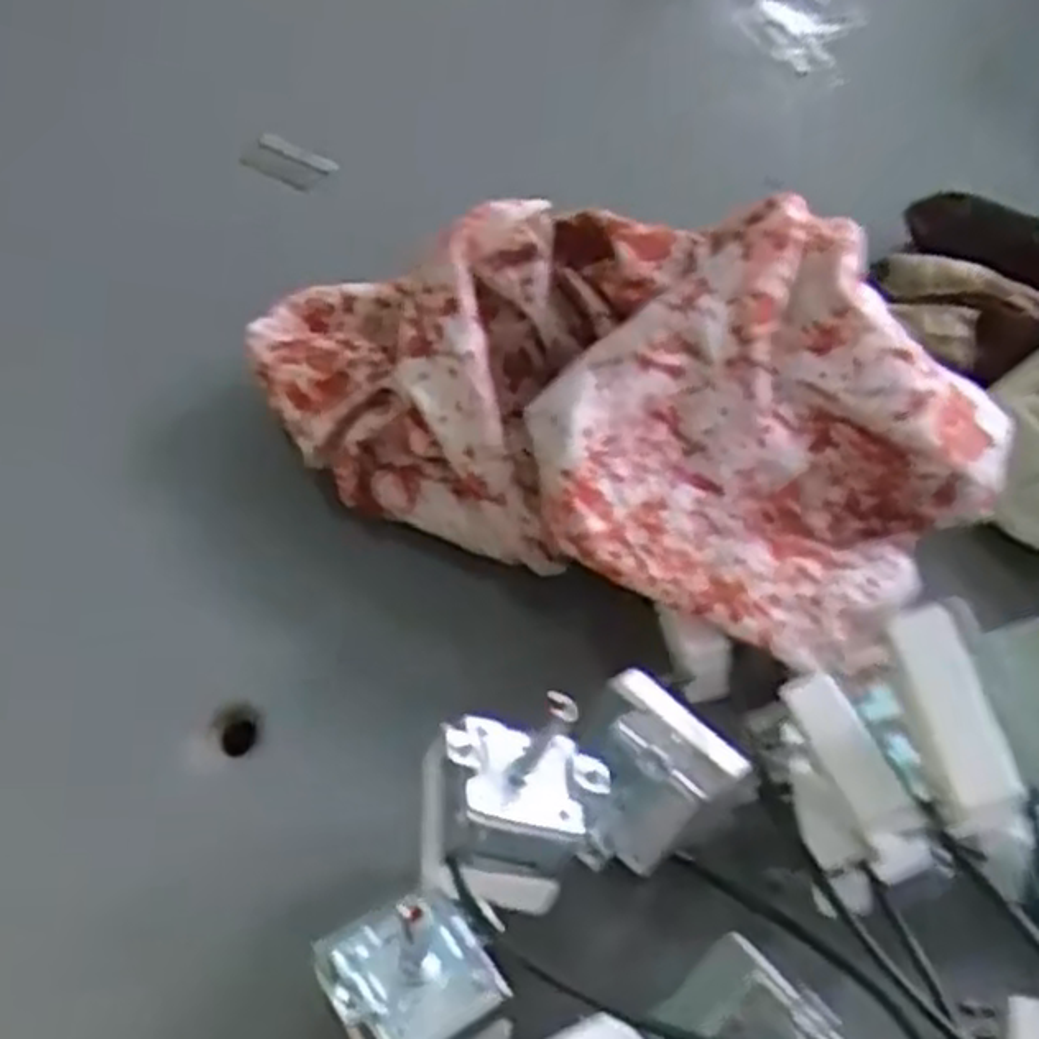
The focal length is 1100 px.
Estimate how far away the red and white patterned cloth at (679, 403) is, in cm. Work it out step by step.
Edges: (321, 287), (970, 519)
Physical size ≈ 19.4 cm
Size in pixels = sqrt((970 - 321)^2 + (519 - 287)^2) = 689 px
Depth = focal length * physical size / size in pixels = 1100 * 19.4 / 689 = 31.0 cm
